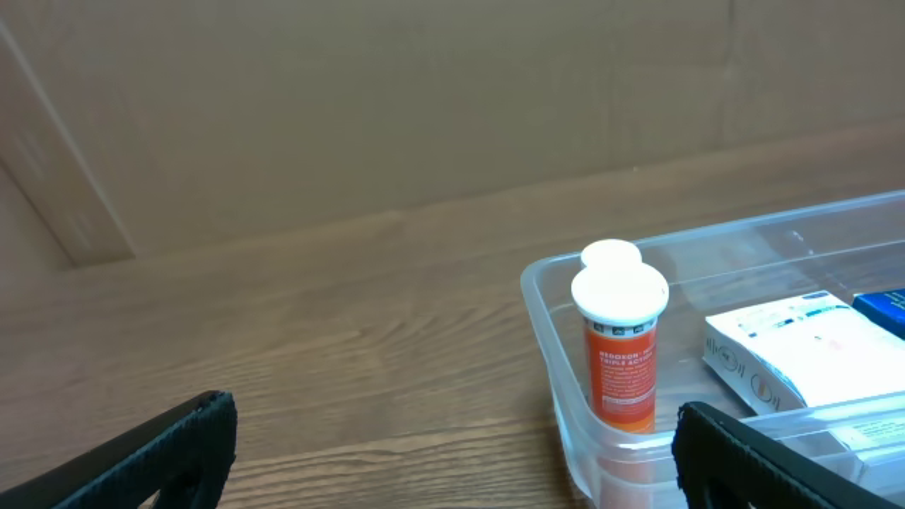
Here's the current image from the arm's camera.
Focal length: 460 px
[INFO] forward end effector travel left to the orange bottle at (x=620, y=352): 64mm.
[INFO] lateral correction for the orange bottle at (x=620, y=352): Right.
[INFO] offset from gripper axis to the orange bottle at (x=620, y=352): Right 61mm / down 34mm.
